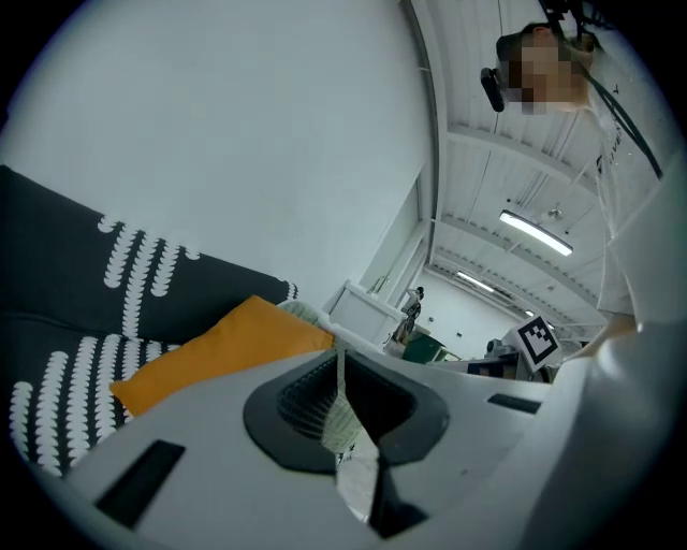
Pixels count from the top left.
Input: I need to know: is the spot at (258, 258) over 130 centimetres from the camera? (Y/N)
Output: N.
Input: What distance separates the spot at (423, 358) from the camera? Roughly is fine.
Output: 194 centimetres.
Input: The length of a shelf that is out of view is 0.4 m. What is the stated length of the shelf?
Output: The stated length of the shelf is 0.4 m.
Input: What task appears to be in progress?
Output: The exact task is unclear, but it appears to involve handling items on or near a black and white patterned seat.
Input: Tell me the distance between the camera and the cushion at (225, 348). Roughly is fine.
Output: 28 centimetres.
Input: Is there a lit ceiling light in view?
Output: Yes, there is.
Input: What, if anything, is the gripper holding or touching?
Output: It is not clear whether the gripper is holding anything, although a pale, patterned strip is visible in its central opening.
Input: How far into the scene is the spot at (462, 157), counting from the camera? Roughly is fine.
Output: 149 centimetres.
